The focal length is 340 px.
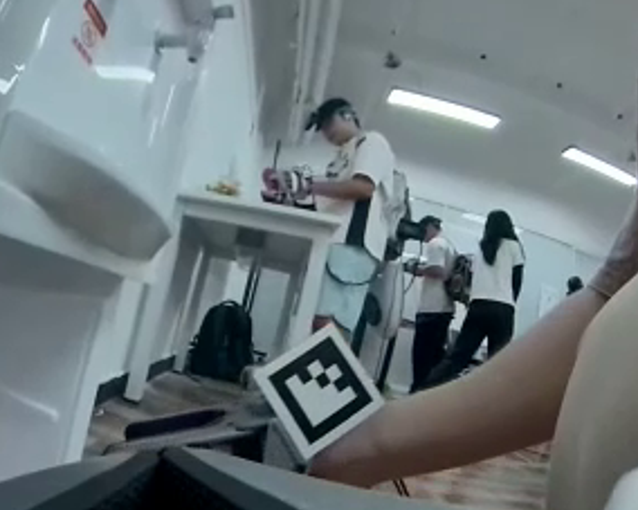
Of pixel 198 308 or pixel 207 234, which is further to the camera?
pixel 198 308

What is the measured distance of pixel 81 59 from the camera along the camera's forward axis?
0.583 ft

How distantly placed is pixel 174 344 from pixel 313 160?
359.0cm

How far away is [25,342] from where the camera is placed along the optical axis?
269 millimetres

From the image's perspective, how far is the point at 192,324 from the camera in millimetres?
1991

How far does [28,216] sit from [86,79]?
0.442 ft

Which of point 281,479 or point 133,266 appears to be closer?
point 281,479

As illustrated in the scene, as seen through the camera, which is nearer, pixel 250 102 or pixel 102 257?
pixel 102 257

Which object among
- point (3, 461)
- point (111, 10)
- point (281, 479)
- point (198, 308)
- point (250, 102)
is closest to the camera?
point (281, 479)

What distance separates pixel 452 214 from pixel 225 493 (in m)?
5.545

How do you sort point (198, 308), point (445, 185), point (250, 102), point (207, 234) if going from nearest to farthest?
point (207, 234) → point (198, 308) → point (250, 102) → point (445, 185)

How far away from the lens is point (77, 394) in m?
0.276

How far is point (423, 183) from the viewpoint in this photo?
5202mm

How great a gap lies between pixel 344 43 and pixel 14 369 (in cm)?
453.1

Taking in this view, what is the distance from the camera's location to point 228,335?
209.2 centimetres

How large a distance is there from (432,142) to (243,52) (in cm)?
375.5

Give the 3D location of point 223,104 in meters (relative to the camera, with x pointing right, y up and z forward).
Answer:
(-0.500, 0.894, 1.867)

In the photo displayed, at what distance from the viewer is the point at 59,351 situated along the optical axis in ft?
0.909

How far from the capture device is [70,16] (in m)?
0.155

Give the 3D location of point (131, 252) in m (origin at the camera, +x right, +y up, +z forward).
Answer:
(-0.149, 0.003, 0.245)

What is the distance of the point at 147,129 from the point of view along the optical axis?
309mm

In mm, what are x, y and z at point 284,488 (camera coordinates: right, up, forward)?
(-4, -57, 76)
